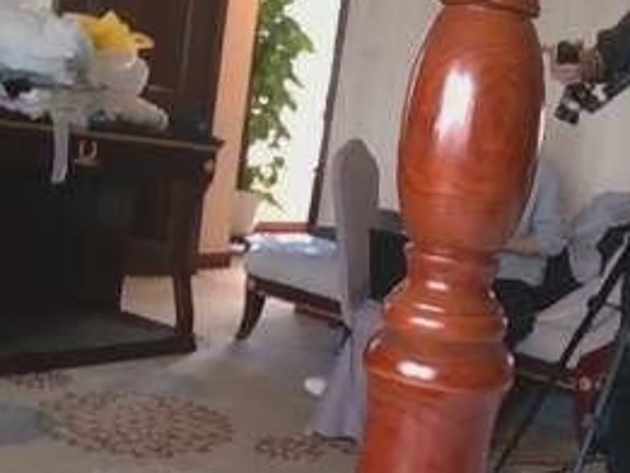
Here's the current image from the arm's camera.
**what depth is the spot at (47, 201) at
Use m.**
3.52 metres

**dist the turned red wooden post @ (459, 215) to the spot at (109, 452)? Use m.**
2.22 metres

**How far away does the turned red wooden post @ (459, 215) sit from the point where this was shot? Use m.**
0.52 metres

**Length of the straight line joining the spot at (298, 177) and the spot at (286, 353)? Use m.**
2.18 metres

